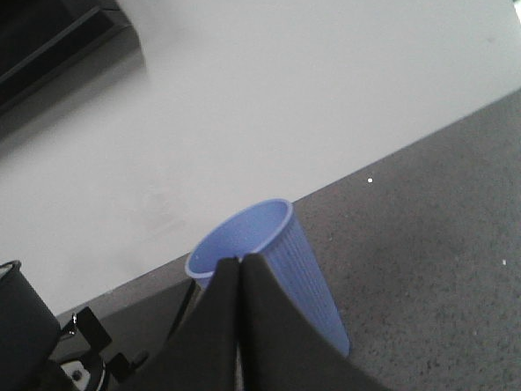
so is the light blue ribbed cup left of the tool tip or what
No.
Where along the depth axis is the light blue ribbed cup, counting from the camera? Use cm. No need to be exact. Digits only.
31
